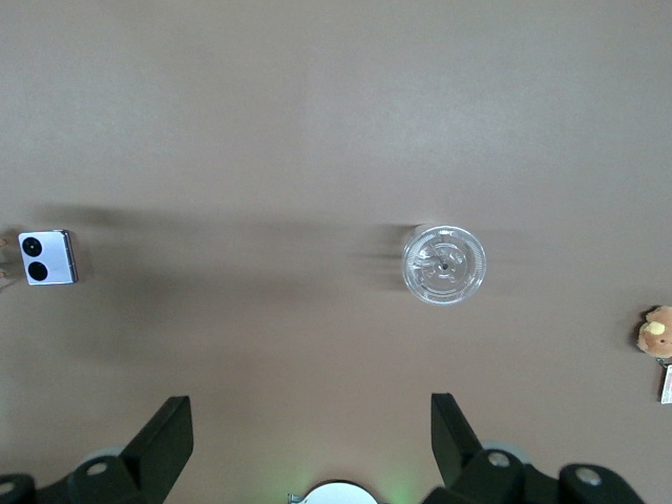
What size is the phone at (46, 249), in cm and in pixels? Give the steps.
True size: about 8.5 cm
Edges: (43, 231), (52, 283)
Size in the image = sqrt((52 - 43)^2 + (283 - 231)^2) = 53 px
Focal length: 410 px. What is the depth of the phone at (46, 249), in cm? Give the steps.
Distance = focal length * true size / size in the image = 410 * 8.5 / 53 = 65.8 cm
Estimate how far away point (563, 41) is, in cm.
55.0
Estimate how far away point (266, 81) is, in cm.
58.4
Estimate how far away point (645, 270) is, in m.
0.611
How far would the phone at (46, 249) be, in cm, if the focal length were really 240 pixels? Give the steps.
Distance = focal length * true size / size in the image = 240 * 8.5 / 53 = 38.5 cm
